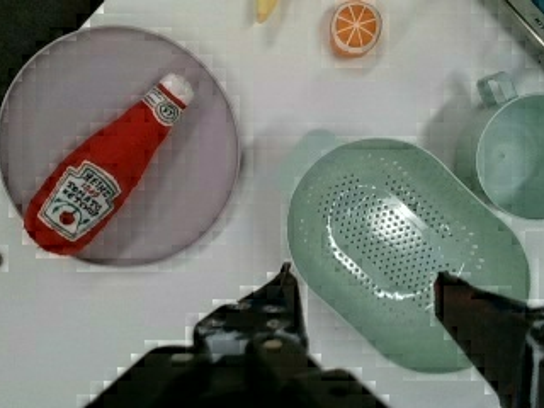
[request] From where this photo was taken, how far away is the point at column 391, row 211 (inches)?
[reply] 21.2
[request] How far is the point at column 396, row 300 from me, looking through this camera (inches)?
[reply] 21.2
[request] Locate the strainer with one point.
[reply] column 400, row 230
